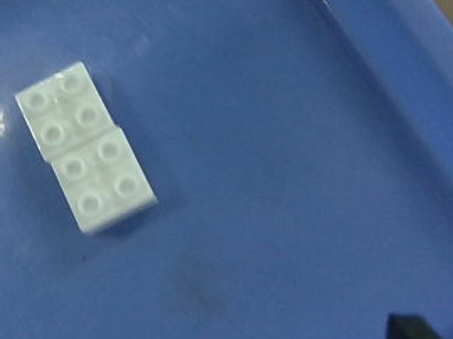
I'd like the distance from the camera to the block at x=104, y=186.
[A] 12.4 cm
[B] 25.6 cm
B

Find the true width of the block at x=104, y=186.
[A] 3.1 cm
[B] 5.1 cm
A

